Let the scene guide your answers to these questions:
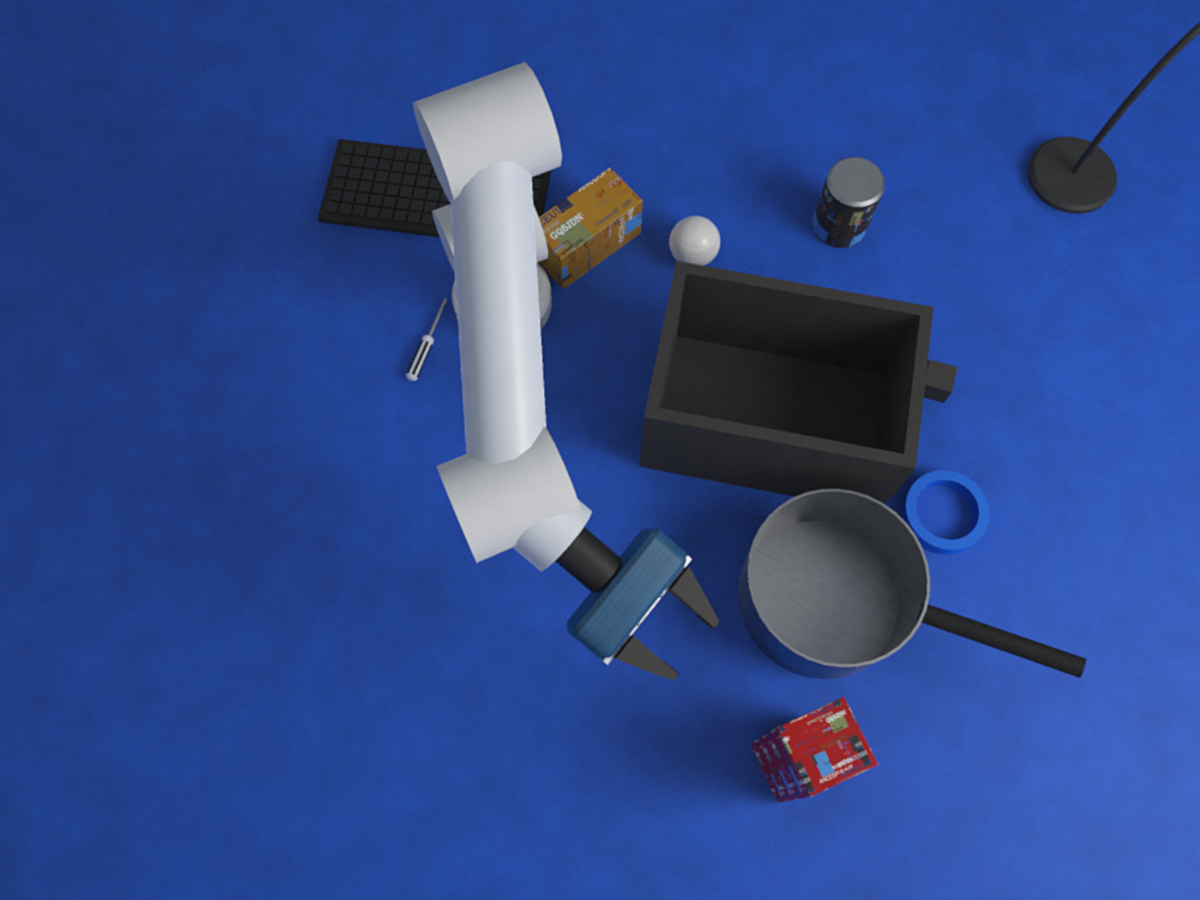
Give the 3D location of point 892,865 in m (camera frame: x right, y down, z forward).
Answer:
(0.323, 0.459, 1.181)

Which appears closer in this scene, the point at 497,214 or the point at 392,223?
the point at 497,214

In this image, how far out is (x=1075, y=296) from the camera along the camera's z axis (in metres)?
1.419

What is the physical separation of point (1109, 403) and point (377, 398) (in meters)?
0.938

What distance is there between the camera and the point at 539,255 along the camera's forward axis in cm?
124.3

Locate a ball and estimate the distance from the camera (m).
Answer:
[694,240], 1.377 m

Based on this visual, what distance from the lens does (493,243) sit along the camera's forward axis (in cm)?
94.8

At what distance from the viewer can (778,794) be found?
1175mm

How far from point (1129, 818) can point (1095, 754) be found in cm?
7.4

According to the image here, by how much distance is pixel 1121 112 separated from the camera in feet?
4.420

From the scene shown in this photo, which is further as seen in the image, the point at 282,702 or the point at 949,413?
the point at 949,413

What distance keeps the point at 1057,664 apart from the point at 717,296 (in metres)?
0.553

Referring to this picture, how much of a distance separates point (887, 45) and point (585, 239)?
580 mm

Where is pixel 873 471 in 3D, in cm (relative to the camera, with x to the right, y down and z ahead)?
(30.5, 2.4, 119.2)

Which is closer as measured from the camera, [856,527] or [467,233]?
[467,233]

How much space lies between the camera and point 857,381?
1.375m

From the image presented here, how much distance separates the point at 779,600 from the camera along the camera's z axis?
1.277m

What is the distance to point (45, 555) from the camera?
1.303 meters
